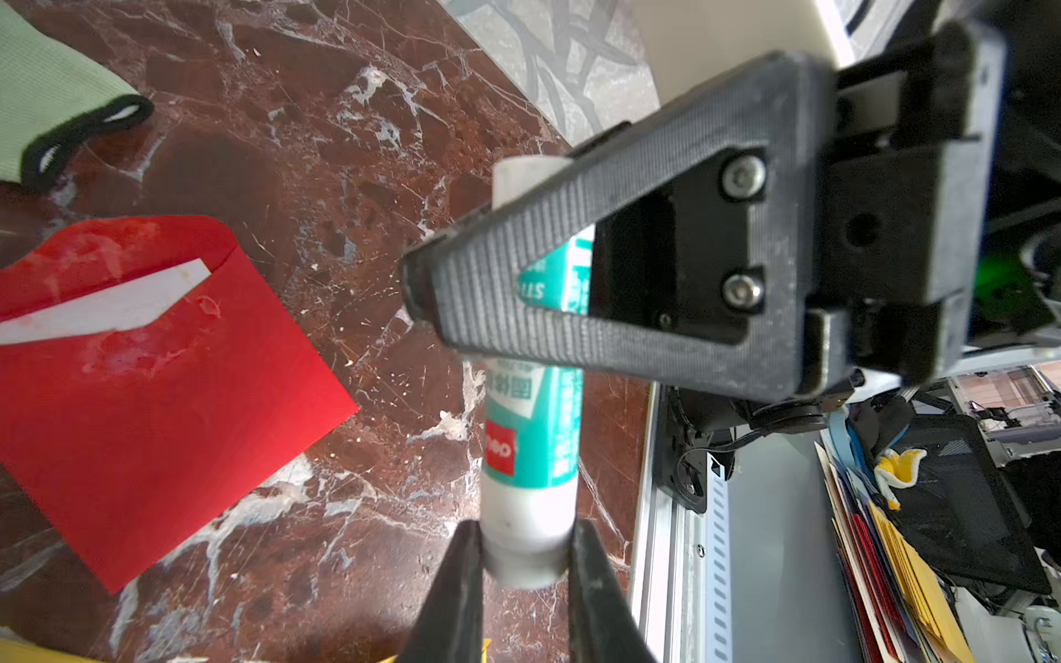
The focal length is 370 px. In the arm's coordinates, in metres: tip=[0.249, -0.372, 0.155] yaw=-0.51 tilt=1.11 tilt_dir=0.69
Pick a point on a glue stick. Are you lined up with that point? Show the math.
Glue stick: pixel (528, 477)
Spot straight below the gripper: (368, 550)
Offset right in the picture: about -0.015 m (as if seen from straight overhead; perspective puts the point's pixel right of the landing spot)
Offset up in the picture: about 0.010 m
Picture right, in the arm's axes = (cos(yaw), sin(yaw)) = (cos(-0.51), sin(-0.51)) = (0.873, -0.488)
Picture up, in the arm's axes = (-sin(yaw), cos(yaw)) = (0.488, 0.873)
Move = offset right * picture right + offset up * picture up = -0.015 * (0.873, -0.488) + 0.010 * (0.488, 0.873) = (-0.008, 0.016) m
New position = tip + move = (0.249, -0.372) + (-0.008, 0.016) = (0.241, -0.356) m
Length of the move = sqrt((-0.008)^2 + 0.016^2) = 0.018 m
Lined up (within 0.02 m)? 0.018 < 0.02, so yes
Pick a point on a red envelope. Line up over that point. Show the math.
Red envelope: pixel (156, 417)
Spot straight below the gripper: (368, 550)
Offset right in the picture: about -0.102 m
Offset up in the picture: about 0.047 m
Picture right, in the arm's axes = (cos(yaw), sin(yaw)) = (cos(-0.51), sin(-0.51)) = (0.873, -0.488)
Picture up, in the arm's axes = (-sin(yaw), cos(yaw)) = (0.488, 0.873)
Move = offset right * picture right + offset up * picture up = -0.102 * (0.873, -0.488) + 0.047 * (0.488, 0.873) = (-0.066, 0.091) m
New position = tip + move = (0.249, -0.372) + (-0.066, 0.091) = (0.183, -0.281) m
Length of the move = sqrt((-0.066)^2 + 0.091^2) = 0.112 m
Lined up before moving (within 0.02 m)? 0.112 >= 0.02, so no
